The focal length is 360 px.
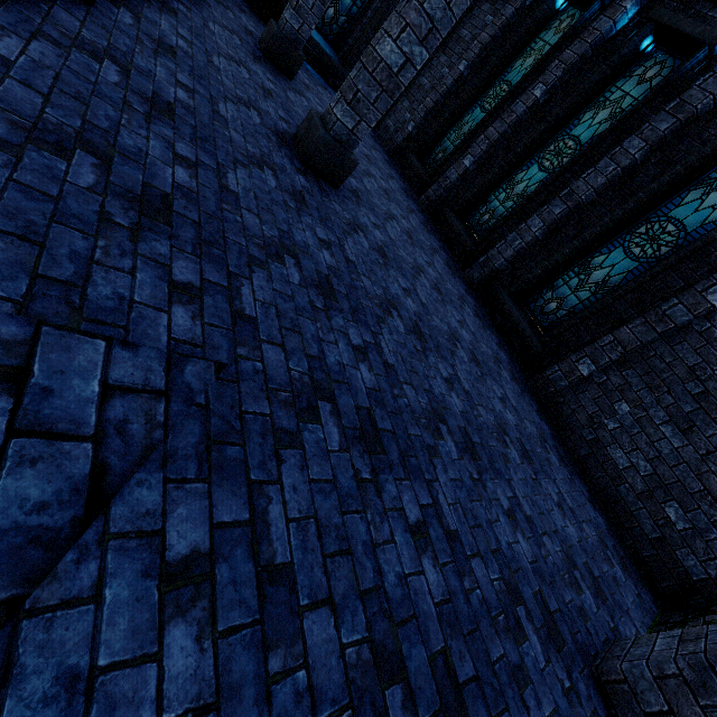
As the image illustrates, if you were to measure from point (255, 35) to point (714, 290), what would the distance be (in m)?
9.76

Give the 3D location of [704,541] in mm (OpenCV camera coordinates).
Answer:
(4643, 2461, 4816)

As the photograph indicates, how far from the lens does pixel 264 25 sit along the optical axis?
9.09 m

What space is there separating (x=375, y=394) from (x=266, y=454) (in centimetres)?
125

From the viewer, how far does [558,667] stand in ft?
8.48

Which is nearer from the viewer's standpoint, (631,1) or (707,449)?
(707,449)

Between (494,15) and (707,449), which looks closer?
(707,449)

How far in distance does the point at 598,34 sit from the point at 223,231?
9535 mm

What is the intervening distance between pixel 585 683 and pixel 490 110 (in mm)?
11021

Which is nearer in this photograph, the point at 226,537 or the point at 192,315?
the point at 226,537

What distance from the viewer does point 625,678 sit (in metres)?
2.70

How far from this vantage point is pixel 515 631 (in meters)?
2.48

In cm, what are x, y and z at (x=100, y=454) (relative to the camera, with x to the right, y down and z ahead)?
(-100, 37, 139)

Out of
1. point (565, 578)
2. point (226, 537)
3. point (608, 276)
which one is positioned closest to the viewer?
point (226, 537)

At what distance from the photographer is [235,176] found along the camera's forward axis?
339 cm

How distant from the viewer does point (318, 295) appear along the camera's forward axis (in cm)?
321

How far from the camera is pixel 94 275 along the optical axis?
1.77 m

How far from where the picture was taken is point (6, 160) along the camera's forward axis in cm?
179

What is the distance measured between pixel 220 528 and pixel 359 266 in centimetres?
337

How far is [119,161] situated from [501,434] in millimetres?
4509

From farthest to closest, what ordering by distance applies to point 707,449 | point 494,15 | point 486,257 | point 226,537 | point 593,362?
point 494,15, point 486,257, point 593,362, point 707,449, point 226,537

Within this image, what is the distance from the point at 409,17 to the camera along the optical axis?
13.2ft

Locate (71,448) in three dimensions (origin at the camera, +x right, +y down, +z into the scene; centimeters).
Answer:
(-105, 33, 131)
